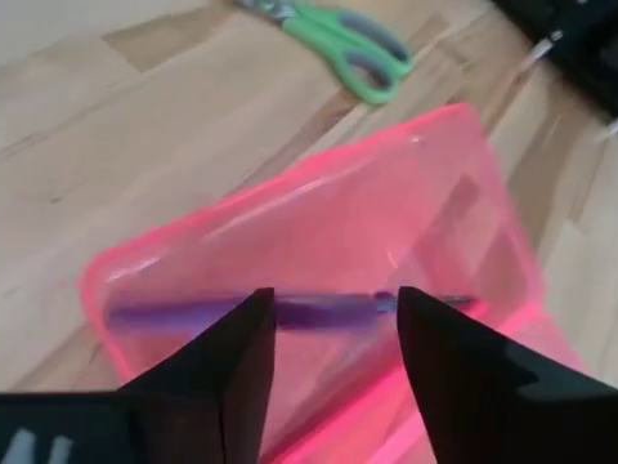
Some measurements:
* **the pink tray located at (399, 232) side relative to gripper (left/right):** right
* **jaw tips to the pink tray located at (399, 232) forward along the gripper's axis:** 5.7 inches
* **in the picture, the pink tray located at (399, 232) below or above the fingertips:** above
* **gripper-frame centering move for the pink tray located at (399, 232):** right: 1.9 inches, down: 1.3 inches
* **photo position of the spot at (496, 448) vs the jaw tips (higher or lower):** lower
